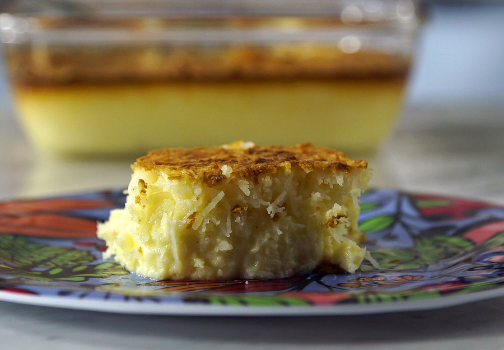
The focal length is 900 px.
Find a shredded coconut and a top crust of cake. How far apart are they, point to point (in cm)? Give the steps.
Shredded coconut: at (207, 210), depth ≈ 23.9 cm
Top crust of cake: at (242, 160), depth ≈ 25.3 cm
Gap in the image plane ≈ 1.6 cm
Depth gap = 25.3 - 23.9 = 1.4 cm
Total distance = √(gap in the image plane² + depth gap²) = √(1.6² + 1.4²) = 2.1 cm
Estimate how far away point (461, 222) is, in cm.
28.3
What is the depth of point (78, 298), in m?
0.199
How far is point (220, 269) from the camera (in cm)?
24.1
